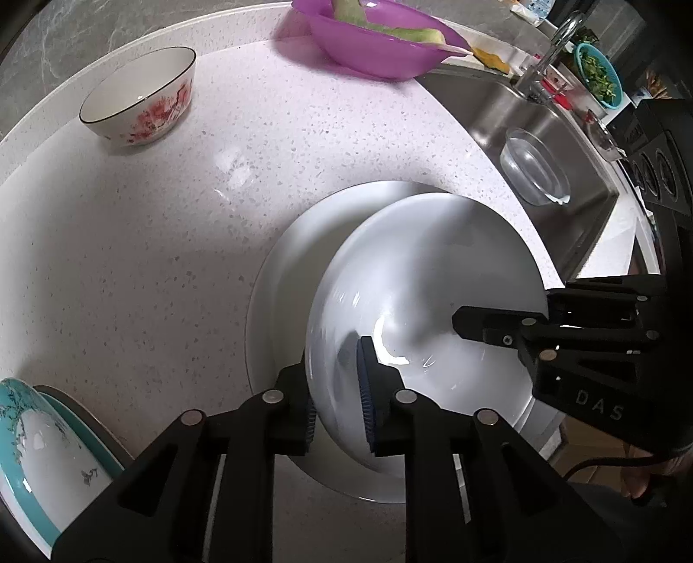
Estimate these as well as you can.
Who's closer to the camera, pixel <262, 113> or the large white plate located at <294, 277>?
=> the large white plate located at <294, 277>
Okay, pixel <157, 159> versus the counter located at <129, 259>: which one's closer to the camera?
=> the counter located at <129, 259>
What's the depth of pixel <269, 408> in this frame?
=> Roughly 3.3 inches from the viewpoint.
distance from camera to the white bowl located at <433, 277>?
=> 6.7 inches.
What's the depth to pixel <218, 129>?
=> Pixel <218, 129> sits about 8.6 inches away.
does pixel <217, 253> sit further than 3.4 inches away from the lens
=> Yes.
